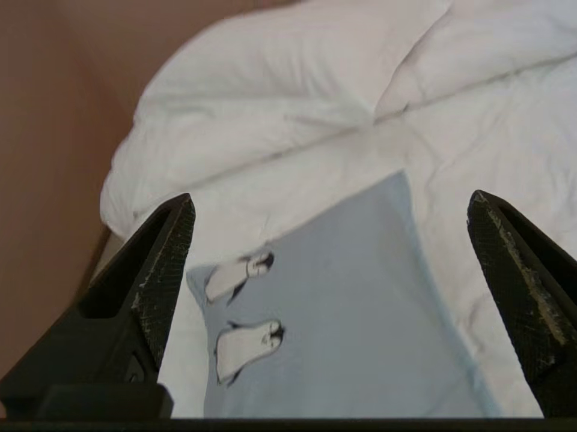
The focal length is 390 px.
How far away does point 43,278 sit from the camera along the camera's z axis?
1.570 m

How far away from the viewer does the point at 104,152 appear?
83.84 inches

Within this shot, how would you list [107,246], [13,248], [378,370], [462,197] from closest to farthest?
[378,370] < [462,197] < [13,248] < [107,246]

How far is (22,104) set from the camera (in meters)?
1.692

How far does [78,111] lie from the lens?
200.2 cm

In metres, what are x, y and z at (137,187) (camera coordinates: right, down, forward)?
(-0.364, -0.069, 0.946)

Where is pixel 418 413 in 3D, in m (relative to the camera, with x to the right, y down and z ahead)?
(0.112, 0.170, 0.325)

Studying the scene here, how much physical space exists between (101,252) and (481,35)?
1818mm

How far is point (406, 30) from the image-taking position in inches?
35.82

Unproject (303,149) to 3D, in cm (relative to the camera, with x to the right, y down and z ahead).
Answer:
(3.6, -15.7, 91.9)

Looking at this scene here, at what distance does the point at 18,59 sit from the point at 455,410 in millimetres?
2108

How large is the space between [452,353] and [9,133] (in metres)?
1.836

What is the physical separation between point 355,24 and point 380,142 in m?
0.289

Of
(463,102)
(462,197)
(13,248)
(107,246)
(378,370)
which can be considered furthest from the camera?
(107,246)

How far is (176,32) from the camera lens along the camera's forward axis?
2.091 metres

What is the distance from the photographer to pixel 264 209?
2.659 ft

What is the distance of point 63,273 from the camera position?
5.474 ft

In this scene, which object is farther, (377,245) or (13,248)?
(13,248)

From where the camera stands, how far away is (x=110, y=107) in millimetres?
2274

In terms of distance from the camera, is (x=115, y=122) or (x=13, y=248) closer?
(x=13, y=248)

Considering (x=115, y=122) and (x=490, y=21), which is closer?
(x=490, y=21)

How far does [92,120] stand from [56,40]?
0.413 meters

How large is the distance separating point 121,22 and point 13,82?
0.653 meters
